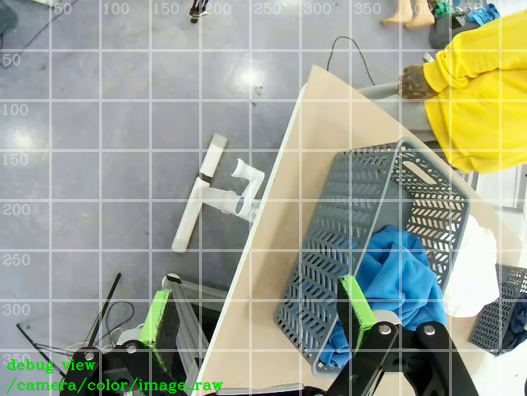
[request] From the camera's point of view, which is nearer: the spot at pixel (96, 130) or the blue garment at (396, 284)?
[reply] The blue garment at (396, 284).
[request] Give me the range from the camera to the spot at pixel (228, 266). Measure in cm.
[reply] 131.9 centimeters.
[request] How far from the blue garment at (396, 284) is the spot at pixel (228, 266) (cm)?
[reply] 107.7 centimeters.
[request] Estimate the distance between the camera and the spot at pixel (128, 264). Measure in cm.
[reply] 114.0 centimeters.
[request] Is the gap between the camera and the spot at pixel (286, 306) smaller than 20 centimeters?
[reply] No.
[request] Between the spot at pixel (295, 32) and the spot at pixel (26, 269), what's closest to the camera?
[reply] The spot at pixel (26, 269).
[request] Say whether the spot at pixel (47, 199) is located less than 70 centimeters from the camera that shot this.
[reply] No.
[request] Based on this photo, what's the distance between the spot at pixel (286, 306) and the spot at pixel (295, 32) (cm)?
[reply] 136.8 centimeters.
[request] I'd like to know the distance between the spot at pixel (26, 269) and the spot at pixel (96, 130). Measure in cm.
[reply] 66.9 centimeters.
